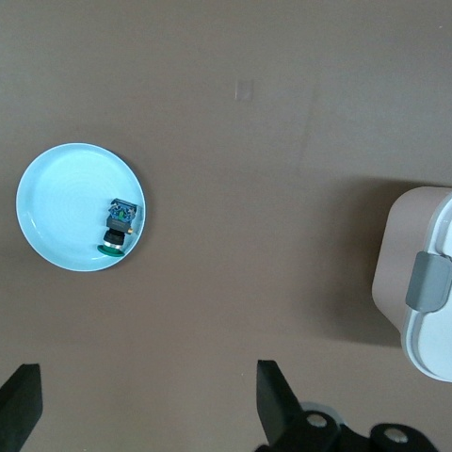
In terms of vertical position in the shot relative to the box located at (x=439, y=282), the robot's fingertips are further down.
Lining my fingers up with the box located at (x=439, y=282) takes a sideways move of 29 cm to the right.
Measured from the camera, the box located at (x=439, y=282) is 38 cm away.
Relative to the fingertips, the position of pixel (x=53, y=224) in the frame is higher.
